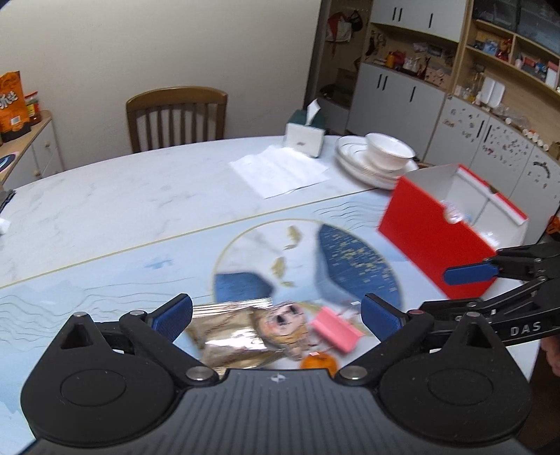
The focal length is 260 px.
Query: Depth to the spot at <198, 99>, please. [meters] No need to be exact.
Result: 1.00
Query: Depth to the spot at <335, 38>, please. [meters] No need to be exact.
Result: 2.35
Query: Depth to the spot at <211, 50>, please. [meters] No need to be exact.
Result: 0.93
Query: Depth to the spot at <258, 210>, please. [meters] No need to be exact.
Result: 0.42
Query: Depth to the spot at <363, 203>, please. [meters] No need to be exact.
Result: 0.48
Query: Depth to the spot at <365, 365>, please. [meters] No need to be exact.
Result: 0.06
